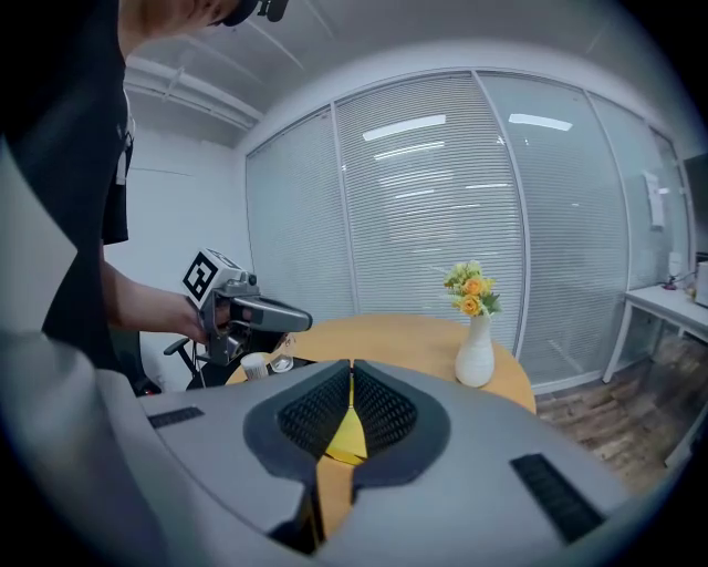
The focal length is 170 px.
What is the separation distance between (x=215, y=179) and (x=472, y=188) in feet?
7.68

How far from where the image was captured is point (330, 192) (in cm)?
111.8

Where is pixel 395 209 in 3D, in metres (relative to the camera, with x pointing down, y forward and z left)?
(-0.440, 0.976, -0.253)

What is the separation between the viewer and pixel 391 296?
107.6cm

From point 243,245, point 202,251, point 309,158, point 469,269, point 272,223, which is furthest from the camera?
point 243,245

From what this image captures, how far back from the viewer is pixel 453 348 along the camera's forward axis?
1.755 feet

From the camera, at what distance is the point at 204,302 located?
16.5 cm

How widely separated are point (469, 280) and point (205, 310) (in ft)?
1.43

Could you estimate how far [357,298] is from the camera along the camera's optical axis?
1.17 meters

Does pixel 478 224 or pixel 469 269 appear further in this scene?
pixel 478 224

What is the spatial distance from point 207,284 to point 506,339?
1376 mm

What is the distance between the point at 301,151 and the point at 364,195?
0.73 m

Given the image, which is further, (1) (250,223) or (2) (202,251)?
(1) (250,223)

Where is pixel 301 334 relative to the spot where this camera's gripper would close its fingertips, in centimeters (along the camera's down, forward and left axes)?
(22.2, 69.8, 26.3)

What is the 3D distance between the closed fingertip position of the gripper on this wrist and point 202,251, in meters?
0.23

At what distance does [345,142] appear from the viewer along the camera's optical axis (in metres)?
1.01

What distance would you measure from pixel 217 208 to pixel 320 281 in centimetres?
140.1

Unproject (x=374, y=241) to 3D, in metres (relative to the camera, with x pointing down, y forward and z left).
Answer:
(-0.251, 1.059, -0.128)

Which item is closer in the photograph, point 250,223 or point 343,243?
point 343,243

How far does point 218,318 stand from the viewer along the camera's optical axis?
0.18 meters

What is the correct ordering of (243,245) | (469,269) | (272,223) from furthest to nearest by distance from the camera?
(243,245), (272,223), (469,269)

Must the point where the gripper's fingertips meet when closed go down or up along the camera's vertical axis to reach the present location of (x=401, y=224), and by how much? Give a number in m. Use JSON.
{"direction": "up", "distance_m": 0.401}

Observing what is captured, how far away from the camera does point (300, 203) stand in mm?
1226

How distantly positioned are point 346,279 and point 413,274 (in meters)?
0.46

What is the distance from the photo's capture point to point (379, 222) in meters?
1.02

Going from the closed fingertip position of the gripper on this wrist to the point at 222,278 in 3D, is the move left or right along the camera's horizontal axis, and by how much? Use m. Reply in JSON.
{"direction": "left", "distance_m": 0.163}

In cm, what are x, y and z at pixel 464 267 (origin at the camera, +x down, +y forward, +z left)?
(-3.1, 34.6, -25.3)
